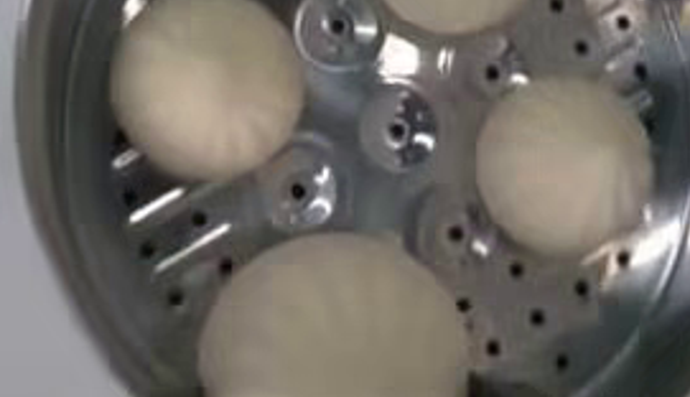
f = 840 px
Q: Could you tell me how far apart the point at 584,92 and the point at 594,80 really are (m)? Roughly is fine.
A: Approx. 0.04 metres.
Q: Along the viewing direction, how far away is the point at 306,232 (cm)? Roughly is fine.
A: Approx. 36 centimetres.
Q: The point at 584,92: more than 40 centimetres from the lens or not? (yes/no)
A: No.
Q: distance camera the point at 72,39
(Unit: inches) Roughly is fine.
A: Approx. 13 inches.
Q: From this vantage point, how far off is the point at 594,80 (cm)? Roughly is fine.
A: Approx. 38 centimetres.
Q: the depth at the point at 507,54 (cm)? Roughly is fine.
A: Approx. 38 centimetres.
